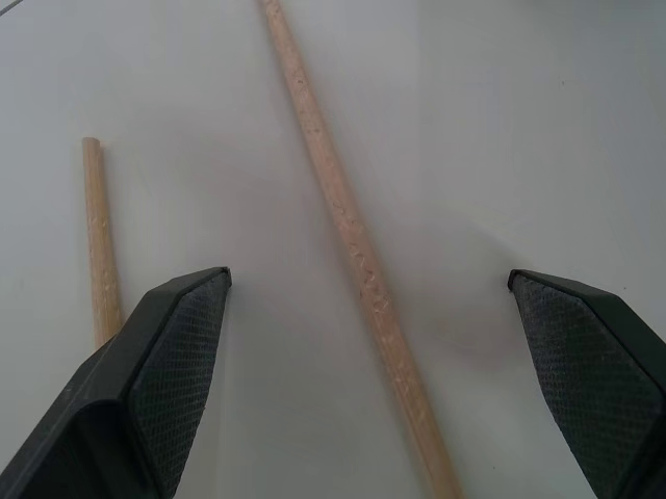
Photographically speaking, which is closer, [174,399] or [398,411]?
[174,399]

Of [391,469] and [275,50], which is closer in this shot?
[391,469]

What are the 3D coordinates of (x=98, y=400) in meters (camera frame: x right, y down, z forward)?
(-0.032, 0.020, 0.055)

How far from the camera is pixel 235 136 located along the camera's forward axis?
115 millimetres

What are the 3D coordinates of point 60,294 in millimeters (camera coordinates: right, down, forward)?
(-69, 11, 103)

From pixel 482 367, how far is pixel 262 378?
0.05 meters

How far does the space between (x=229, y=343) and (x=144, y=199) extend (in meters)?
0.05

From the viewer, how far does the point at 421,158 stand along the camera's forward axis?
4.34 inches

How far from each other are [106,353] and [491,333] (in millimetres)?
80

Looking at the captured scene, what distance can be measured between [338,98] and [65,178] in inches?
3.12

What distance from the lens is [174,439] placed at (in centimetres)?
6.8

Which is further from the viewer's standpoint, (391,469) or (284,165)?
(284,165)

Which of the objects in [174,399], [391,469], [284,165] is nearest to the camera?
[174,399]

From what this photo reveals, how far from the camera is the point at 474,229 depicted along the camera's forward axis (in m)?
0.10

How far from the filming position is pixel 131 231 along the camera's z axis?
0.354ft

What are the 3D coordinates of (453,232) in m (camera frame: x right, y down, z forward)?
(0.030, -0.005, 0.104)

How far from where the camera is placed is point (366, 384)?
9.4cm

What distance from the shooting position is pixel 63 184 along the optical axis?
0.11 meters

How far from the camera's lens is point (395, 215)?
106 mm

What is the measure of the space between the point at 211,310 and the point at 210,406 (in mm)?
25

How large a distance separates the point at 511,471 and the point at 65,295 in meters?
0.11

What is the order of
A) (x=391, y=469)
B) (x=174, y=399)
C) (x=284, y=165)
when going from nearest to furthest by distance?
1. (x=174, y=399)
2. (x=391, y=469)
3. (x=284, y=165)

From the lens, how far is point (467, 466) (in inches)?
3.46
